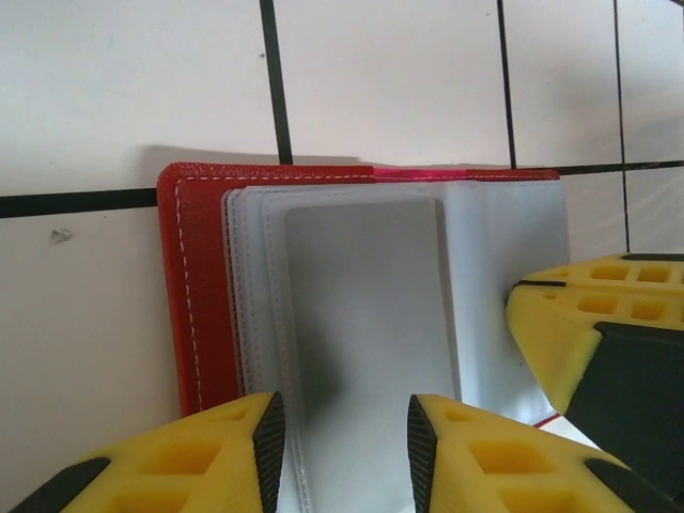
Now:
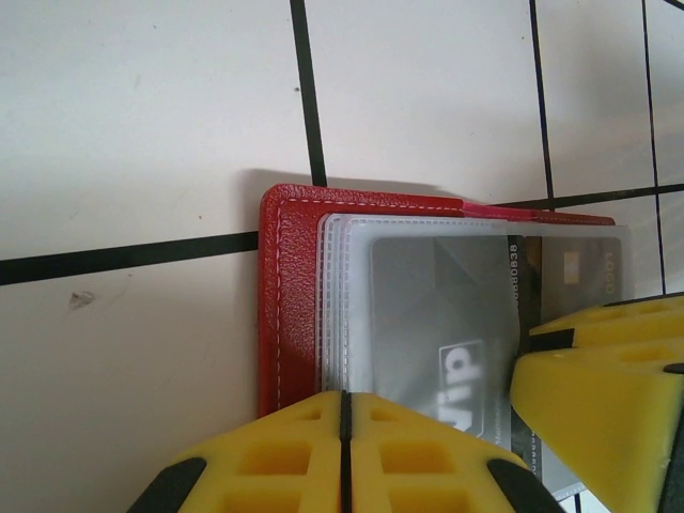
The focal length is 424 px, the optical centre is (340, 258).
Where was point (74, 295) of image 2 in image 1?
[54, 232]
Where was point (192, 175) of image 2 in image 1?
[163, 130]
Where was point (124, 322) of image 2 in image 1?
[100, 258]
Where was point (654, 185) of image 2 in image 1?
[621, 162]
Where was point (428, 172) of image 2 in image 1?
[389, 138]
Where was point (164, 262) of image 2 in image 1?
[136, 207]
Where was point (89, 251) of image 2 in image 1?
[67, 194]
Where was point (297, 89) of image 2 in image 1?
[262, 55]
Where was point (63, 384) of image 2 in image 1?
[45, 310]
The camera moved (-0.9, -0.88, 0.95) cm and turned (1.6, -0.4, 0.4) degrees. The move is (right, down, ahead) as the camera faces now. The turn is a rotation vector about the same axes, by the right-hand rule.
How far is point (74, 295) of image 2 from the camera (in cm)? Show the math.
Same point in image 1: (54, 232)
Lens distortion: small
With the camera's turn undone = (54, 232) rotated by (-1.6, 0.4, -0.4) degrees = (59, 246)
Disparity in y = 246 - 295 = -49 px
Pixels from centre = 246 - 258 = -12 px
Depth = (focal length * move down - pixels from centre * move ahead) / disparity = (424 * (-0.88) - (-12) * 0.95) / (-49) = (-373.12 - (-11.4)) / (-49) = -361.72 / (-49) = 7.4 cm
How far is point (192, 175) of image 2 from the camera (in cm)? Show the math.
Same point in image 1: (163, 130)
Lens distortion: small
With the camera's turn undone = (163, 130) rotated by (-1.6, 0.4, -0.4) degrees = (167, 144)
Disparity in y = 144 - 175 = -31 px
Pixels from centre = 144 - 258 = -114 px
Depth = (focal length * move down - pixels from centre * move ahead) / disparity = (424 * (-0.88) - (-114) * 0.95) / (-31) = (-373.12 - (-108.3)) / (-31) = -264.82 / (-31) = 8.5 cm
